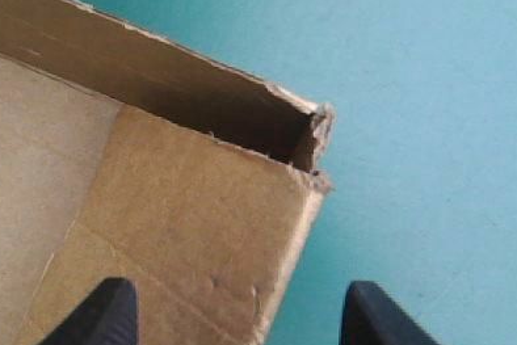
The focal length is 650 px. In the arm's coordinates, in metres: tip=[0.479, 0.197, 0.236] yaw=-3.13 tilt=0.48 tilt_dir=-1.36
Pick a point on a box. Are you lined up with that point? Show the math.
Box: pixel (20, 147)
Going straight down, the gripper lands at: (243, 316)
Gap right in the image ≈ -0.102 m
Gap up in the image ≈ 0.048 m
Image right, in the arm's axes = (cos(yaw), sin(yaw)) = (cos(-3.13), sin(-3.13)) = (-1.000, -0.012)
Image up, in the arm's axes = (-sin(yaw), cos(yaw)) = (0.012, -1.000)
Move = gap right × image right + gap up × image up = -0.102 × (-1.000, -0.012) + 0.048 × (0.012, -1.000) = (0.103, -0.047) m
Goal = tip + move = (0.479, 0.197) + (0.103, -0.047) = (0.582, 0.150) m
Length of the move = √(0.103² + (-0.047)²) = 0.113 m
Lined up (within 0.02 m)? 0.113 ≥ 0.02, so no
